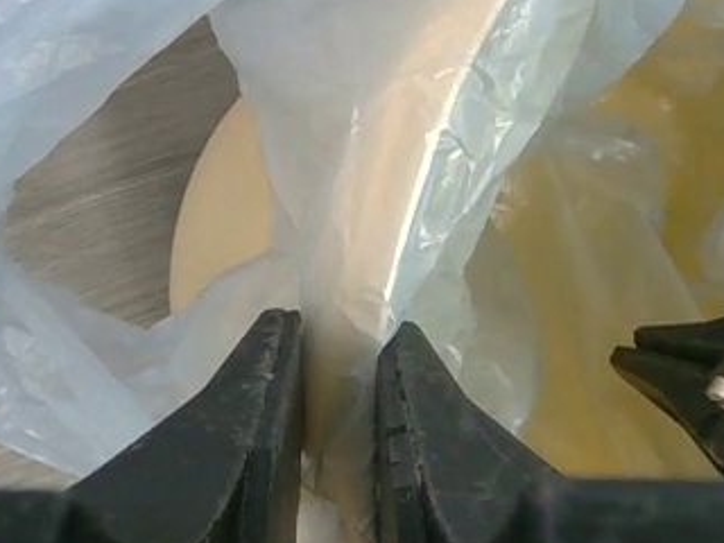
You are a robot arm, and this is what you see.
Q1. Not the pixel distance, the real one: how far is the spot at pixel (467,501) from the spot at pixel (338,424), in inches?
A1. 2.4 in

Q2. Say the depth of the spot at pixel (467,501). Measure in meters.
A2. 0.079 m

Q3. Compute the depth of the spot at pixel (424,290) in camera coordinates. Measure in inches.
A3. 5.6 in

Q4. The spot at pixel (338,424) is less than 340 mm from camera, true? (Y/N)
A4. Y

